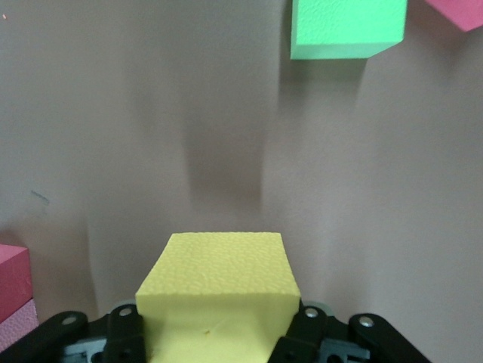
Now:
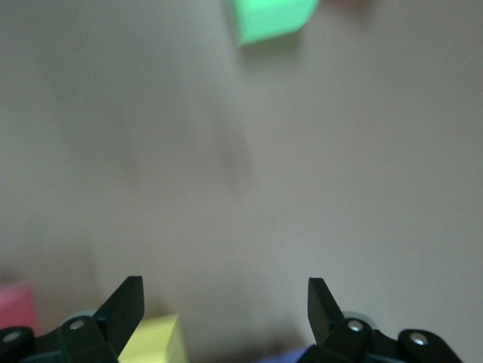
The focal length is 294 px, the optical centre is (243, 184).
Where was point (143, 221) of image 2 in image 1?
[145, 216]
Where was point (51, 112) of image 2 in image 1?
[73, 80]
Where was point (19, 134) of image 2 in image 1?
[38, 95]
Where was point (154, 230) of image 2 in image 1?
[153, 227]
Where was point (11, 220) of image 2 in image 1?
[22, 178]
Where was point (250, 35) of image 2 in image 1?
[309, 54]
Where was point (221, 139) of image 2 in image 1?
[244, 158]
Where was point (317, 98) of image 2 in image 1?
[364, 143]
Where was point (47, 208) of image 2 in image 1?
[56, 176]
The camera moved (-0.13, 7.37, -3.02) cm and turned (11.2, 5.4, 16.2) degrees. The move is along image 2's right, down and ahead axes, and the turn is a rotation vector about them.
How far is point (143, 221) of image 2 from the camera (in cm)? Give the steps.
Match in image 1: (145, 216)
Lens distortion: small
With the camera's turn undone = (145, 216) rotated by (-11.2, -5.4, -16.2) degrees = (130, 311)
Disparity in y = 311 − 221 = 90 px
Pixels from centre = 311 − 184 = 127 px
Depth = (focal length × move down − pixels from centre × move ahead) / disparity = (294 × 7.37 − 127 × (-3.02)) / 90 = (2166.78 − (-383.54)) / 90 = 2550.32 / 90 = 28.3 cm
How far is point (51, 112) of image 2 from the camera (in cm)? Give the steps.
Match in image 1: (73, 80)
Lens distortion: small
With the camera's turn undone = (73, 80) rotated by (-11.2, -5.4, -16.2) degrees = (25, 192)
Disparity in y = 192 − 112 = 80 px
Pixels from centre = 192 − 184 = 8 px
Depth = (focal length × move down − pixels from centre × move ahead) / disparity = (294 × 7.37 − 8 × (-3.02)) / 80 = (2166.78 − (-24.16)) / 80 = 2190.94 / 80 = 27.4 cm
